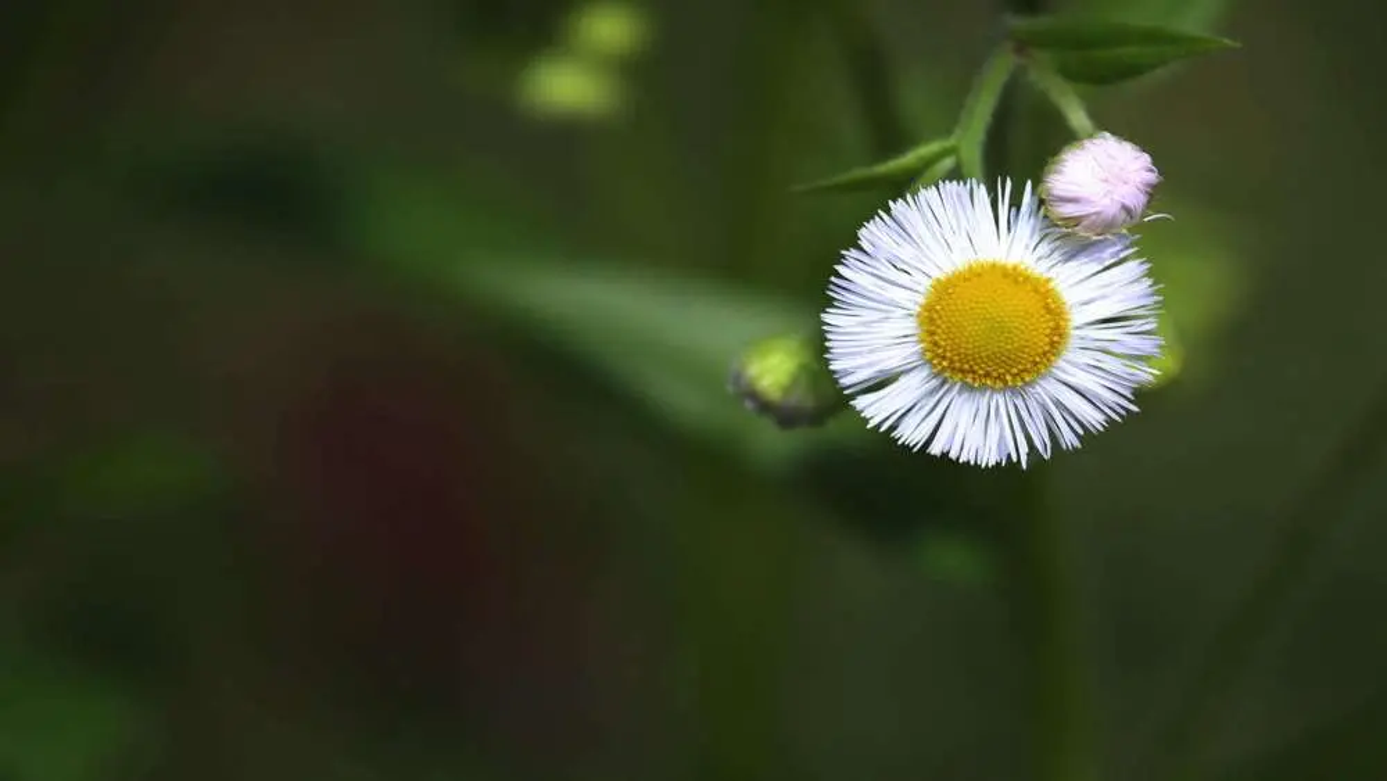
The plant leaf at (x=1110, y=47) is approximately 0.003m in width.
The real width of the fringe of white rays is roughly 0.018m.
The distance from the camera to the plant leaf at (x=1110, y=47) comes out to 0.145m.
